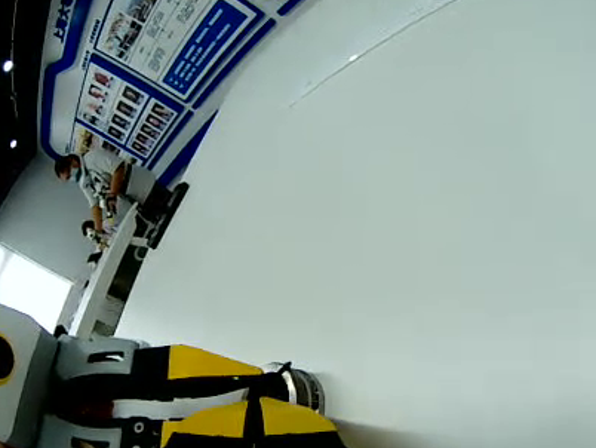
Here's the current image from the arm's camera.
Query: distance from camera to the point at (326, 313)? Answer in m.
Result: I'd estimate 0.161 m.
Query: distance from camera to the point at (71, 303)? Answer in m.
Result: I'd estimate 3.421 m.
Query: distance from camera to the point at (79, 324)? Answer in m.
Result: I'd estimate 1.478 m.
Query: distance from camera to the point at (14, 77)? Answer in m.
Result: I'd estimate 2.092 m.
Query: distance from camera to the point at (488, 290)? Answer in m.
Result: I'd estimate 0.103 m.
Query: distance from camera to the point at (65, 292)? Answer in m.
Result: I'd estimate 3.442 m.
